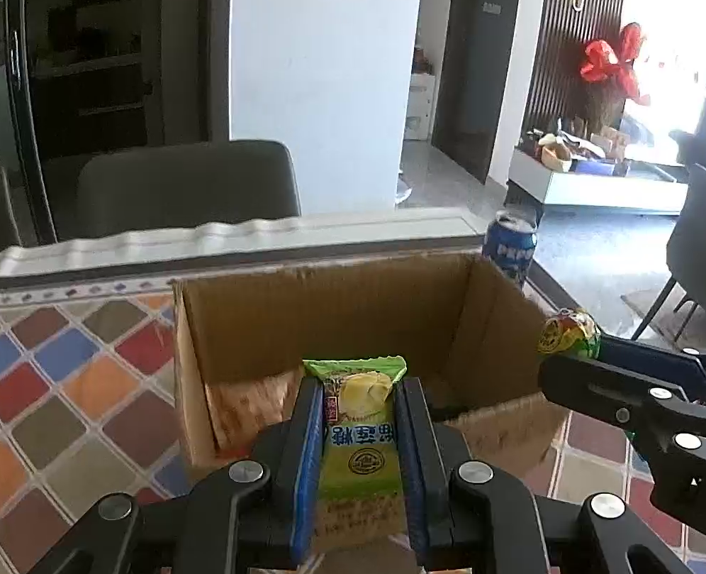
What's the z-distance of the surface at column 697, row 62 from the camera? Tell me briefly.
About 223.6 cm from the camera.

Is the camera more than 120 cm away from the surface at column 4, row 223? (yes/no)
No.

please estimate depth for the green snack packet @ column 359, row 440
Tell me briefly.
11.7 cm, roughly.

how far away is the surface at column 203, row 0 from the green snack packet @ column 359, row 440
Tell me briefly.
Roughly 139.9 cm.

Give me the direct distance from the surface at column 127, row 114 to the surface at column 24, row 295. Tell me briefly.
The distance is about 287.4 cm.

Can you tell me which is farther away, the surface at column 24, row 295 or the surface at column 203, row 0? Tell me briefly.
The surface at column 203, row 0 is further.

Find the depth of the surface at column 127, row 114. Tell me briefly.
Depth: 273.8 cm.

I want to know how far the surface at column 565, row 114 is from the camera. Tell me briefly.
236.3 cm or so.

